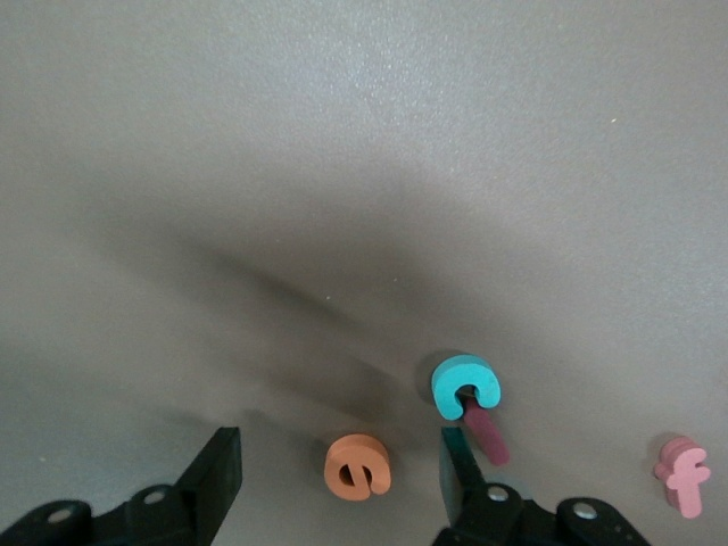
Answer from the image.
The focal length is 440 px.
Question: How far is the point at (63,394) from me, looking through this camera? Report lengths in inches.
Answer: Around 6.5 inches.

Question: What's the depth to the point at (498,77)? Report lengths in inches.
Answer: 5.5 inches or so.

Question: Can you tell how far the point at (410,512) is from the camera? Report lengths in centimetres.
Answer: The depth is 18.1 centimetres.

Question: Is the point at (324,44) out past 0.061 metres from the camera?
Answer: Yes

